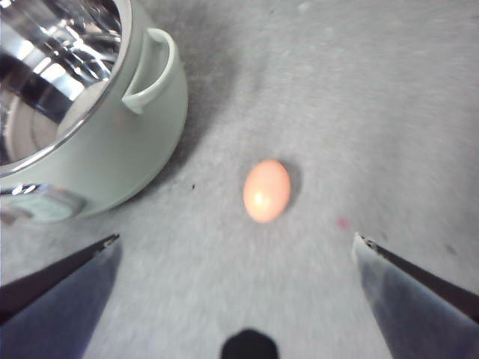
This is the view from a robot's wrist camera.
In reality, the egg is 44 millimeters wide.
